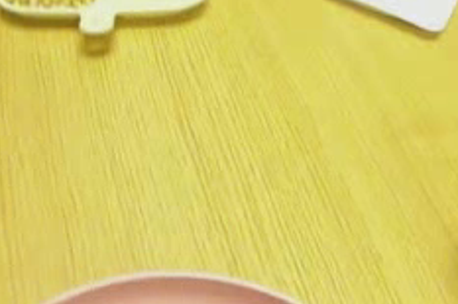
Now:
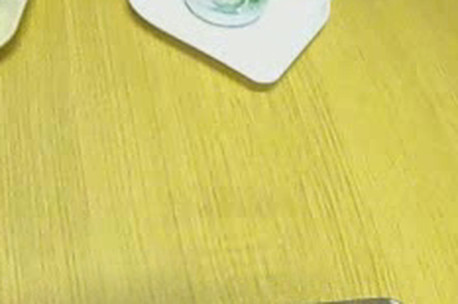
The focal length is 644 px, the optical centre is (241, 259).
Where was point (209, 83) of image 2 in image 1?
[385, 33]
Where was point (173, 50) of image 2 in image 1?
[347, 7]
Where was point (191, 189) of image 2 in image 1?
[402, 115]
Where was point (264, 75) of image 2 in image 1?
[432, 25]
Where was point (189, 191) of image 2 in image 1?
[401, 116]
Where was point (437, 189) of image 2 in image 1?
out of view
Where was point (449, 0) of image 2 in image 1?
out of view
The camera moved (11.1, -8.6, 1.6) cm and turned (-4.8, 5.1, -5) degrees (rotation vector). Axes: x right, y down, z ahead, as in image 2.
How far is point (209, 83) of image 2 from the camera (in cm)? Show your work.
Same point in image 1: (385, 33)
Lens distortion: too large to triangulate
Depth by eye ≈ 43.4 cm
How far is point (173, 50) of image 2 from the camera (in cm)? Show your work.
Same point in image 1: (347, 7)
Lens distortion: too large to triangulate
Depth by eye ≈ 44.3 cm
